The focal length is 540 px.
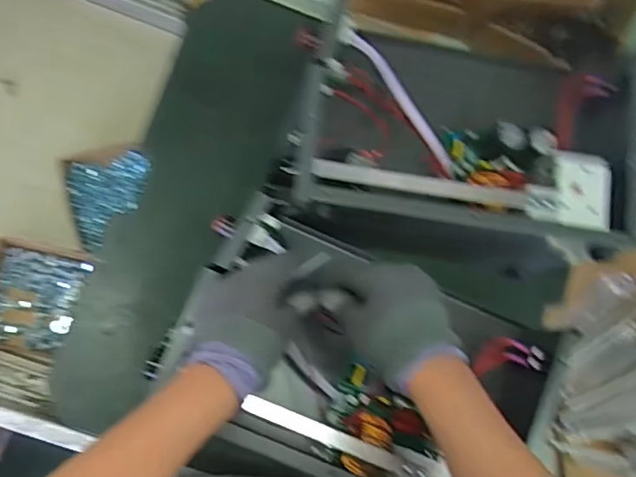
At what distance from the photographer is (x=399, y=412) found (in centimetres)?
54.2

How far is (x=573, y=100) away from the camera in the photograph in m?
0.62

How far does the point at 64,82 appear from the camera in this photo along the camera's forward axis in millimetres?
734

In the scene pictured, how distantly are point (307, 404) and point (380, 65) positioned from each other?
0.36 m

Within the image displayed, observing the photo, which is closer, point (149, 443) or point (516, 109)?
point (149, 443)

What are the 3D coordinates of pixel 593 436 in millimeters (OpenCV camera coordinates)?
(423, 310, 872)

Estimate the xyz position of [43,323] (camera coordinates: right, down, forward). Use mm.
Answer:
(-361, 112, 661)

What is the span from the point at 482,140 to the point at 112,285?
461 millimetres

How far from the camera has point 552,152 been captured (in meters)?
0.60

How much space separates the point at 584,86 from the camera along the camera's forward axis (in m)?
0.62

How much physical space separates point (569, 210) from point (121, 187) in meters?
0.54

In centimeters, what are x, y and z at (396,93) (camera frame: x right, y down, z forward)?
(7.6, -14.5, 56.9)

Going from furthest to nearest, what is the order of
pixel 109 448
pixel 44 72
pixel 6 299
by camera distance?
pixel 44 72 > pixel 6 299 > pixel 109 448

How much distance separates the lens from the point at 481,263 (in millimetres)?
750

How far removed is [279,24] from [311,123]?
21.2 cm

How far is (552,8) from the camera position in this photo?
74.9cm

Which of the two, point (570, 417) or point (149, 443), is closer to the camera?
point (149, 443)

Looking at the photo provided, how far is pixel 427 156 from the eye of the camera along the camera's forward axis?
57.6cm

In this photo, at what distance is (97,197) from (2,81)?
21.7 centimetres

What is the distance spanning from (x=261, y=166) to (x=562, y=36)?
45.5 centimetres

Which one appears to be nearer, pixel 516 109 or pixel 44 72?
pixel 516 109

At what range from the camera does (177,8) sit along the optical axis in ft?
2.47

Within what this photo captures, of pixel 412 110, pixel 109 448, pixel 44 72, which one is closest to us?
pixel 109 448
